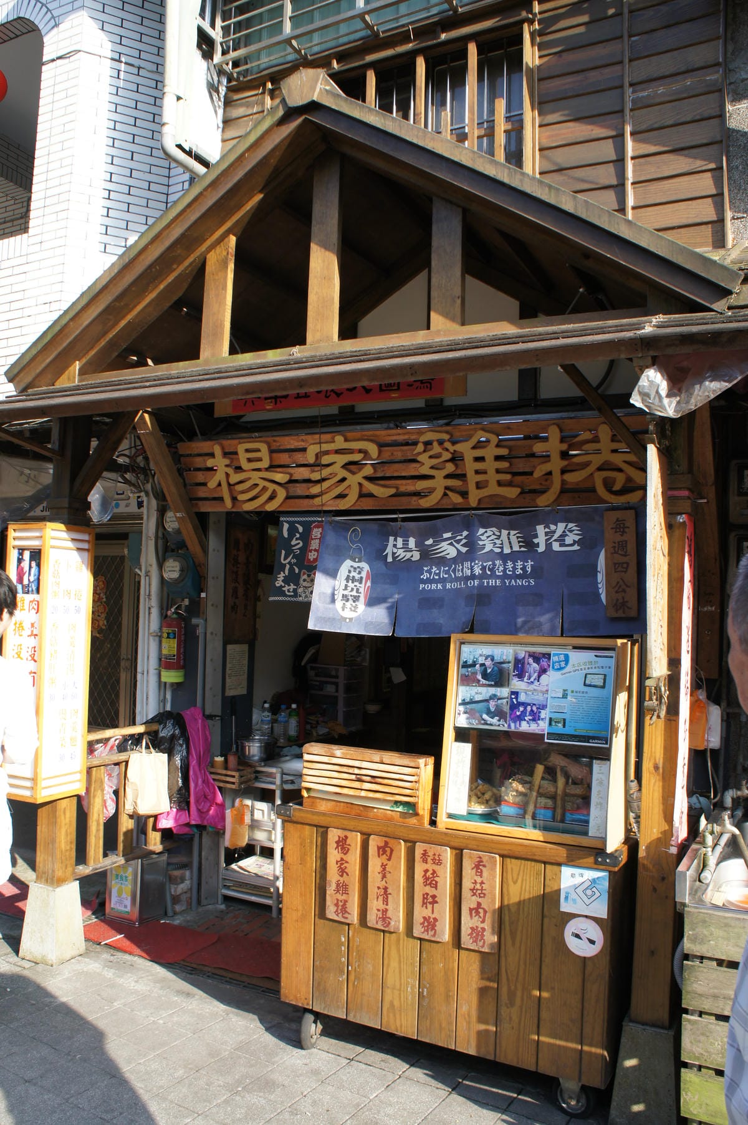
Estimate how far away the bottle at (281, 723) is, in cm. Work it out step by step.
Opposite edges: (281, 705), (280, 745)
Actual size ~ 23.8 cm
Size in the image = sqrt((281 - 280)**2 + (745 - 705)**2) = 40 px
Focal length ~ 840 px
Depth = focal length * actual size / size in the image = 840 * 23.8 / 40 = 499.8 cm
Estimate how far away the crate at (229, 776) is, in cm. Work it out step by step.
Opposite edges: (210, 775), (255, 774)
Actual size ~ 23.0 cm
Size in the image = sqrt((255 - 210)**2 + (775 - 774)**2) = 45 px
Depth = focal length * actual size / size in the image = 840 * 23.0 / 45 = 429.3 cm
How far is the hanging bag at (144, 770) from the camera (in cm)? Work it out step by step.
Opposite edges: (144, 734), (144, 816)
Actual size ~ 39.6 cm
Size in the image = 816 - 734 = 82 px
Depth = focal length * actual size / size in the image = 840 * 39.6 / 82 = 405.7 cm
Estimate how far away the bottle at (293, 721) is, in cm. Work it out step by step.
Opposite edges: (293, 704), (293, 742)
Actual size ~ 22.5 cm
Size in the image = 742 - 704 = 38 px
Depth = focal length * actual size / size in the image = 840 * 22.5 / 38 = 497.4 cm
